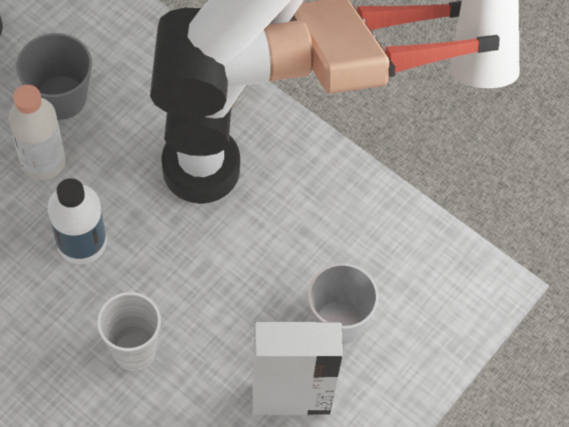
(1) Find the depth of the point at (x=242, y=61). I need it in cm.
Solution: 129
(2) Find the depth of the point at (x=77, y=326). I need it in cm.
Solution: 158
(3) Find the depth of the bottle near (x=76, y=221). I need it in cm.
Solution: 153
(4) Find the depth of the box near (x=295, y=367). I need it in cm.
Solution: 140
